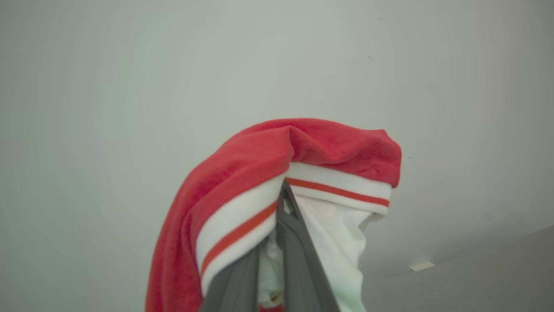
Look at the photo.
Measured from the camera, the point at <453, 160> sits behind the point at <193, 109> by 3.7 inches.
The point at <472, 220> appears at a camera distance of 25.6 inches.
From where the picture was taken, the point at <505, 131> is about 23.8 inches away.
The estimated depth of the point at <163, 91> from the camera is 19.6 inches.
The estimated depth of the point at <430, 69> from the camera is 21.7 inches.
